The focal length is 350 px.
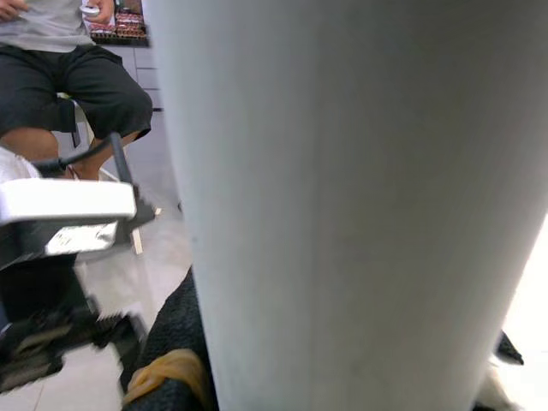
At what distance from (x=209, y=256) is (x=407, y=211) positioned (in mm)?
32

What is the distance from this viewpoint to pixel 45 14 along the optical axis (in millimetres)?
949

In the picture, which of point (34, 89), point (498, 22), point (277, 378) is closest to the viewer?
point (498, 22)

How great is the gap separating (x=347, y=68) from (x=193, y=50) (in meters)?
0.020

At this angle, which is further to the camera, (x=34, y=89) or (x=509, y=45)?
(x=34, y=89)

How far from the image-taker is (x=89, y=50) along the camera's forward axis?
0.970 m

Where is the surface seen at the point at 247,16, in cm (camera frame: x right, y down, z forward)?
(-0.3, -2.1, 4.0)

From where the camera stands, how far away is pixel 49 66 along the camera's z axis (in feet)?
3.120

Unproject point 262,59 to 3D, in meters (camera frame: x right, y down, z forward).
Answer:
(-0.001, -0.017, 0.041)

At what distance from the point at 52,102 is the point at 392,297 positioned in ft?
3.693

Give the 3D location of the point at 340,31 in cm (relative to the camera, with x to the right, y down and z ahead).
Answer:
(0.7, -1.9, 3.8)

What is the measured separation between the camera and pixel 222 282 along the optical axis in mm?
58

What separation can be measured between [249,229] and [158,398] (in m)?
0.037

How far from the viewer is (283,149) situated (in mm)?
45

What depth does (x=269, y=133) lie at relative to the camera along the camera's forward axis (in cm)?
4.4

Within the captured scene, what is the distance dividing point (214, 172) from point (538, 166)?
0.144ft

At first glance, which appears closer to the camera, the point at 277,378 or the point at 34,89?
the point at 277,378

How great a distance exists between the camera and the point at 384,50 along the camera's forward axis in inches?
1.51

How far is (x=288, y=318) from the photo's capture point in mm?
55

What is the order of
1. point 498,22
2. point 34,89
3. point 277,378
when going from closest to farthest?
point 498,22 → point 277,378 → point 34,89

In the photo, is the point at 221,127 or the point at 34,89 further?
the point at 34,89

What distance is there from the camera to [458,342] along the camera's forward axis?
56mm
